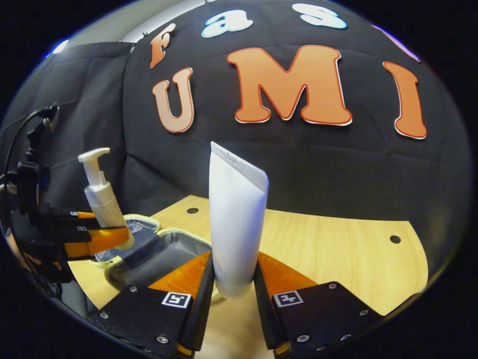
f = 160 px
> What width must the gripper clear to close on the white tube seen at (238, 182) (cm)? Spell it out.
Three centimetres
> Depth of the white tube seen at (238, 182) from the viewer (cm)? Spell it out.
Eight centimetres
